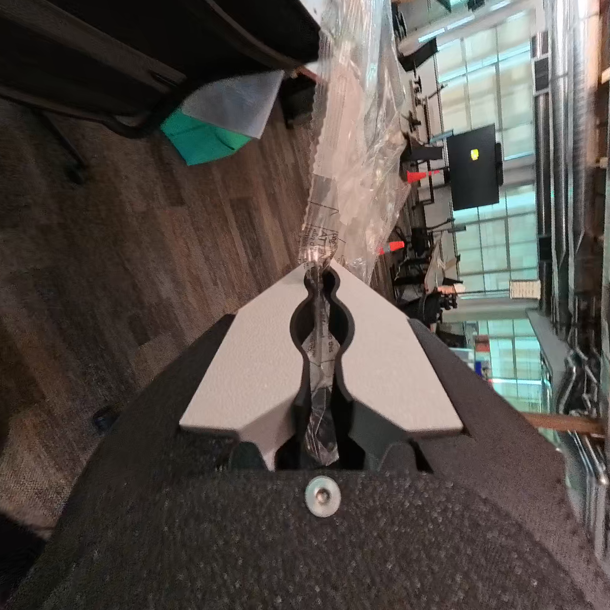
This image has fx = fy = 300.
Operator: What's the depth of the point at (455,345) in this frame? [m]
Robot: 4.208 m
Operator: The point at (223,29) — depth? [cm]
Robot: 40.4 cm
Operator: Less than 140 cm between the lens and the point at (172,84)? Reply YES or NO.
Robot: YES
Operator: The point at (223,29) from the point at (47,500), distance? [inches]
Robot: 51.1 in
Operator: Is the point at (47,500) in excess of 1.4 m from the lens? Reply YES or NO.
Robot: NO
